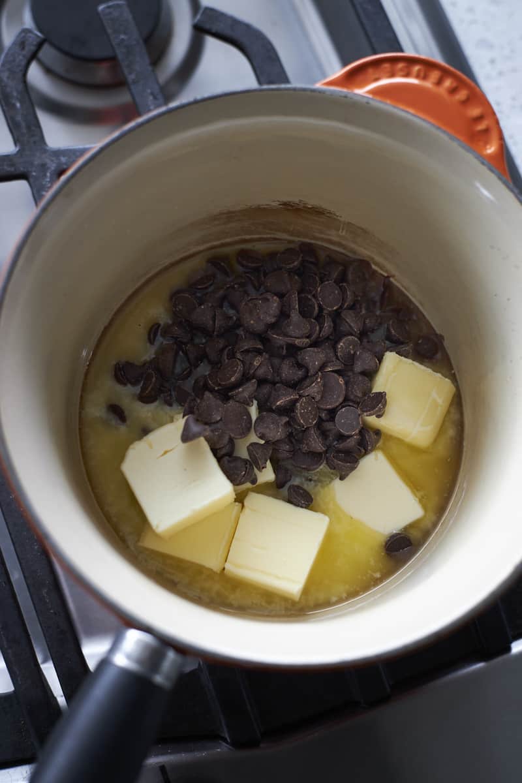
Next, the distance between the silver ferrule on handle at <145, 657> and the pile of chocolate chips at <278, 360>.
Answer:
16.1 centimeters.
From where the camera stands, is the silver ferrule on handle or the pile of chocolate chips closer?
Answer:
The silver ferrule on handle.
How wide is the pale yellow butter at <175, 480> where the fingers would close on it?
Answer:
3.6 centimeters.
